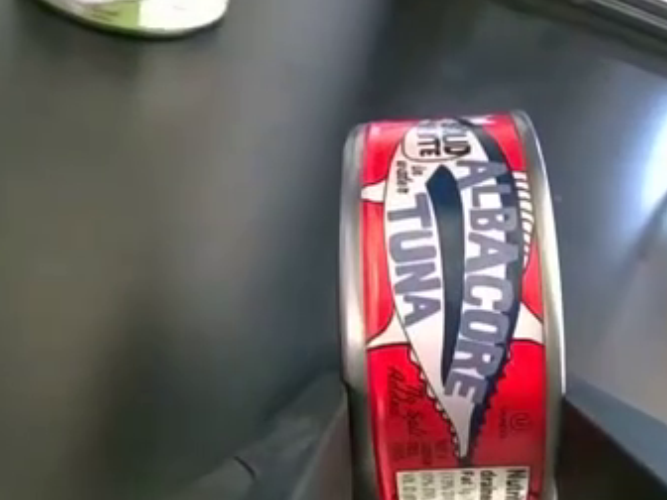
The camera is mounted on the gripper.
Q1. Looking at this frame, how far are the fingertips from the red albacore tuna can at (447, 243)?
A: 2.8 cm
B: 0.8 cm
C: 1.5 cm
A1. A

